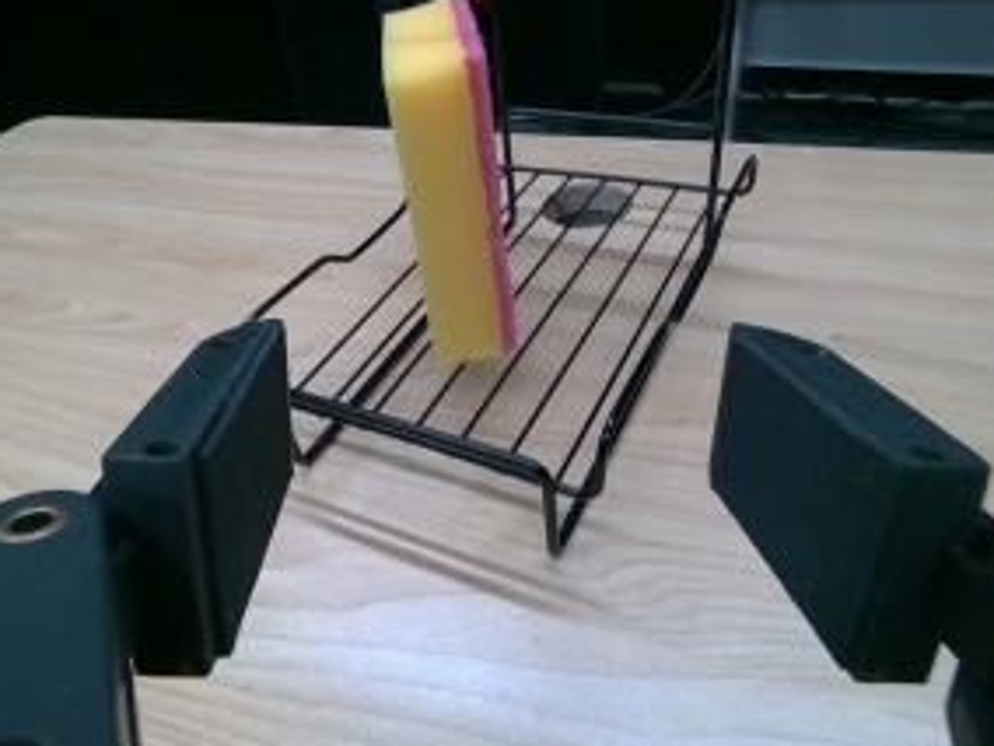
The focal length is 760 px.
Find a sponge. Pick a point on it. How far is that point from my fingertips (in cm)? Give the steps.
Where the fingertips would meet: at (499, 394), depth ≈ 11.2 cm
Sponge: at (453, 176), depth ≈ 23.3 cm
Ahead = object depth - fingertip depth = 23.3 - 11.2 = 12.1 cm
Right of the fingertips ≈ -0.5 cm
Down from the fingertips ≈ -5.9 cm
Distance = sqrt(ahead^2 + right^2 + down^2) = sqrt(12.1^2 + (-0.5)^2 + (-5.9)^2) = 13.5 cm
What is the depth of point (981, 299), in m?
0.32
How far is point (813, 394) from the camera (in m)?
0.08
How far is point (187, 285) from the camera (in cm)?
42.7
